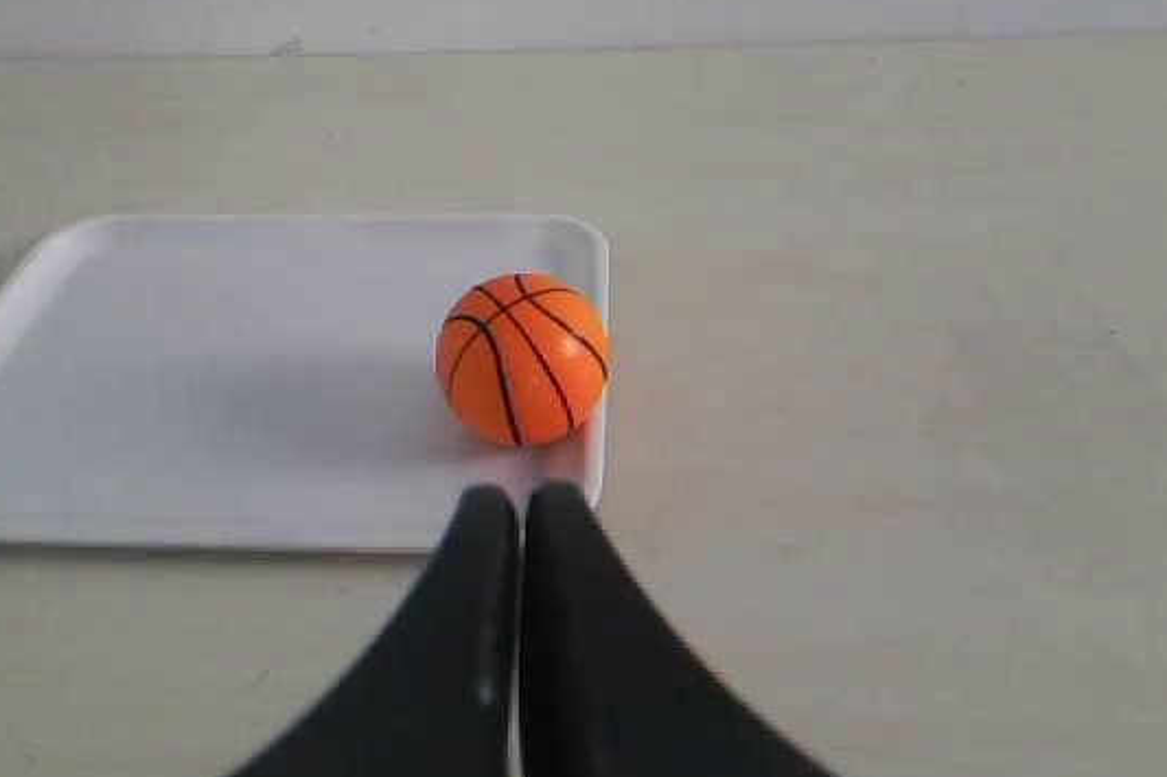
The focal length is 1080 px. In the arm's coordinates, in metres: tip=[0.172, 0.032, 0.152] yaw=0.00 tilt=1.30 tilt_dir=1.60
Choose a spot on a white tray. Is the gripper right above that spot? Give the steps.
White tray: at (182, 386)
Where the gripper would land: below the image
Offset right in the image: about -0.151 m
Offset up in the image: about 0.241 m
Image right, in the arm's axes = (cos(yaw), sin(yaw)) = (cos(0.00), sin(0.00)) = (1.000, 0.000)
Image up, in the arm's axes = (-sin(yaw), cos(yaw)) = (0.000, 1.000)
Move = offset right * image right + offset up * image up = -0.151 * (1.000, 0.000) + 0.241 * (0.000, 1.000) = (-0.151, 0.241) m
Goal = tip + move = (0.172, 0.032) + (-0.151, 0.241) = (0.021, 0.273) m
Distance to move = sqrt((-0.151)^2 + 0.241^2) = 0.284 m
Lined up (within 0.02 m)? 0.284 >= 0.02, so no
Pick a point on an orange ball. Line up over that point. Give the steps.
Orange ball: at (522, 360)
Where the gripper would land: below the image
Offset right in the image: about -0.012 m
Offset up in the image: about 0.187 m
Image right, in the arm's axes = (cos(yaw), sin(yaw)) = (cos(0.00), sin(0.00)) = (1.000, 0.000)
Image up, in the arm's axes = (-sin(yaw), cos(yaw)) = (0.000, 1.000)
Move = offset right * image right + offset up * image up = -0.012 * (1.000, 0.000) + 0.187 * (0.000, 1.000) = (-0.012, 0.187) m
Goal = tip + move = (0.172, 0.032) + (-0.012, 0.187) = (0.160, 0.219) m
Distance to move = sqrt((-0.012)^2 + 0.187^2) = 0.187 m
Already lined up (within 0.02 m)? 0.187 >= 0.02, so no
